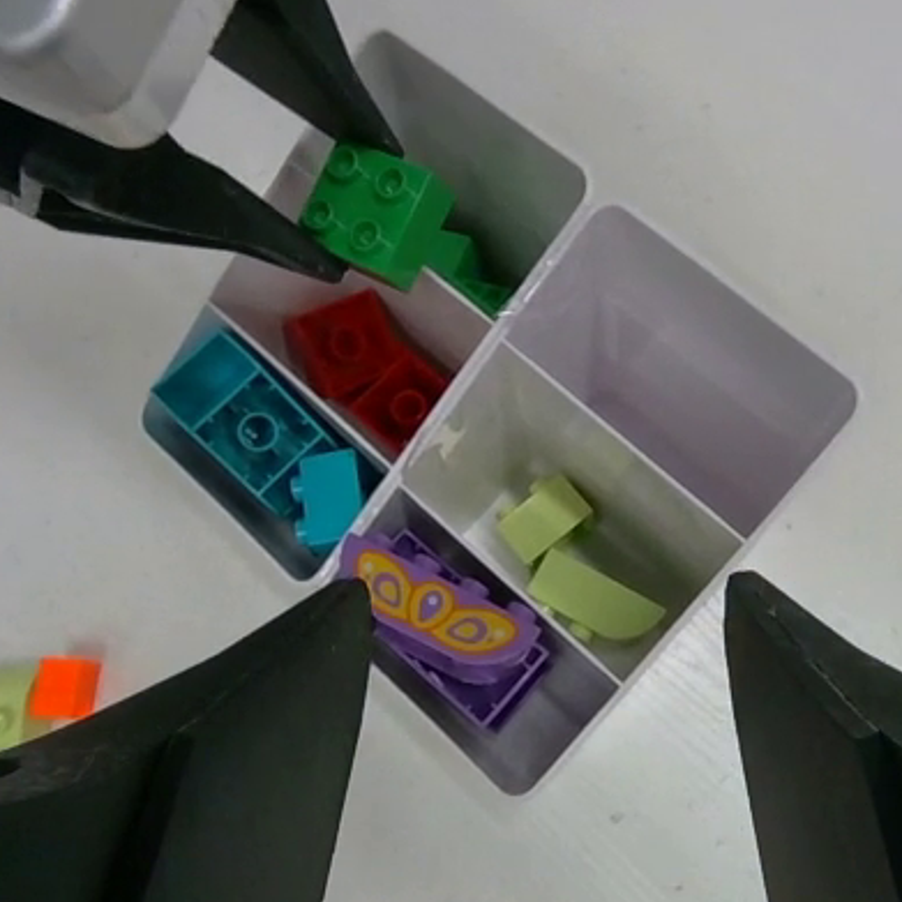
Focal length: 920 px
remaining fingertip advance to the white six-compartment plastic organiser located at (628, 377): 179 mm
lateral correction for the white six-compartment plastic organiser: Right: 25 mm
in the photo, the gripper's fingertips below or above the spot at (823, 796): Above
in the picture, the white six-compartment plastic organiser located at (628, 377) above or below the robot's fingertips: Above
